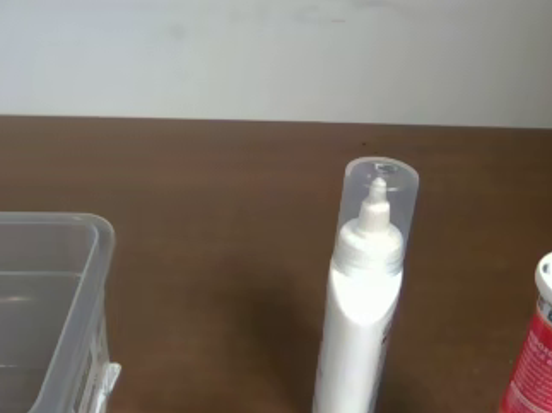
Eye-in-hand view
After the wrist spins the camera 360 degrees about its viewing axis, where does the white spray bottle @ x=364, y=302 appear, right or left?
right
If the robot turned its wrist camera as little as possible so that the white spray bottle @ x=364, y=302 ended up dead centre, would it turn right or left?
right
